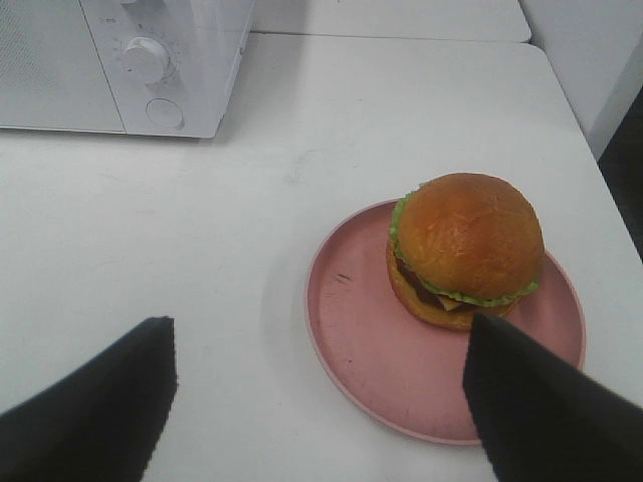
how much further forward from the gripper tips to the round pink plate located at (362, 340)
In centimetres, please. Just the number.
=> 21.8
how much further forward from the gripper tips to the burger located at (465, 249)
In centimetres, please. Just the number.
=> 18.3
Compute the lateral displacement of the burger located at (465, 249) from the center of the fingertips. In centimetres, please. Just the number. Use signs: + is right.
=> 9.3
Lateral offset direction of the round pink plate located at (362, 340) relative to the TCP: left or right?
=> right
